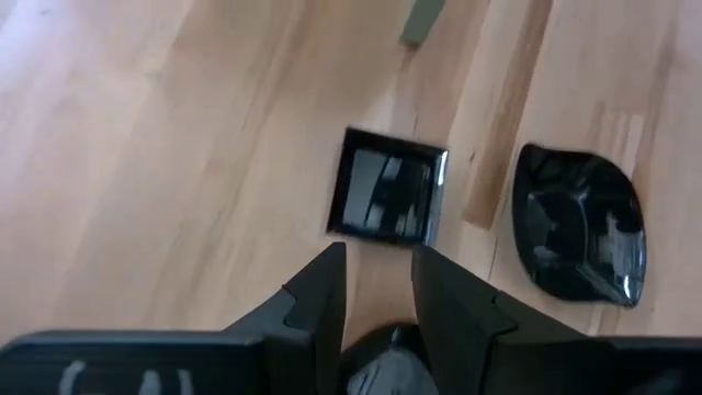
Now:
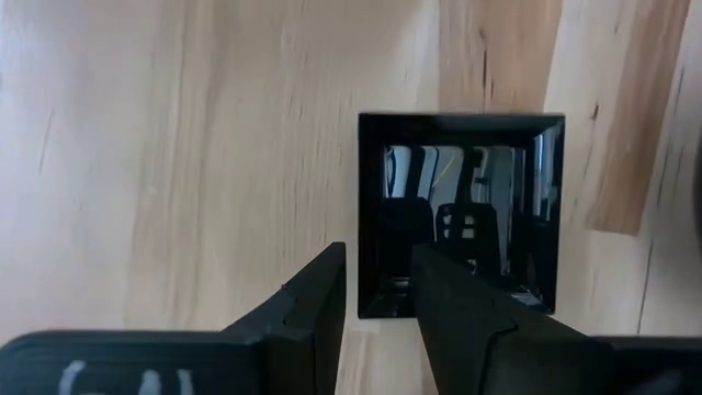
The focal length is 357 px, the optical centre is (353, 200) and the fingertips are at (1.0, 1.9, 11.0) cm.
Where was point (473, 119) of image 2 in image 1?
[405, 142]
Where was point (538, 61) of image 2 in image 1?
[444, 121]
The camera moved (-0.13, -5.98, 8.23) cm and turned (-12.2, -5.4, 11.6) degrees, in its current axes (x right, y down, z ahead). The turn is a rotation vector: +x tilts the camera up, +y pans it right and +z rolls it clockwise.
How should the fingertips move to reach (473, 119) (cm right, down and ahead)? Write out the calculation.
In image 1: (405, 142)
Lens distortion: small
Corrected for the turn = (405, 142) rotated by (12.2, 5.4, -11.6) degrees = (422, 45)
Shift in y = 45 - 119 = -74 px
Pixels from centre = 45 - 200 = -155 px
Depth = (focal length × move down - pixels from centre × move ahead) / shift = (357 × (-5.98) - (-155) × 8.23) / (-74) = (-2134.86 - (-1275.65)) / (-74) = -859.21 / (-74) = 11.6 cm
Right of the camera = (x - centre x) × depth / focal length = (473 - 353) × 11.6 / 357 = 3.9 cm
Down from the camera = (y - centre y) × depth / focal length = (119 - 200) × 11.6 / 357 = -2.6 cm
From the fingertips = (right, down, depth) - fingertips = (3.9, -2.6, 11.6) - (1.0, 1.9, 11.0) = (2.9, -4.5, 0.6) cm
Is that point where the fingertips would close? no
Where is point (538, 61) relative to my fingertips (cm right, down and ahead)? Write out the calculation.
In image 1: (444, 121)
Lens distortion: small
Corrected for the turn = (444, 121) rotated by (12.2, 5.4, -11.6) degrees = (462, 10)
Shift in x = 462 - 538 = -76 px
Pixels from centre = 462 - 353 = 109 px
Depth = (focal length × move right - pixels from centre × move ahead) / shift = (357 × (-0.13) - 109 × 8.23) / (-76) = (-46.41 - 897.07) / (-76) = -943.48 / (-76) = 12.4 cm
Right of the camera = (x - centre x) × depth / focal length = (538 - 353) × 12.4 / 357 = 6.4 cm
Down from the camera = (y - centre y) × depth / focal length = (61 - 200) × 12.4 / 357 = -4.8 cm
From the fingertips = (right, down, depth) - fingertips = (6.4, -4.8, 12.4) - (1.0, 1.9, 11.0) = (5.4, -6.7, 1.4) cm
Is that point where the fingertips would close? no
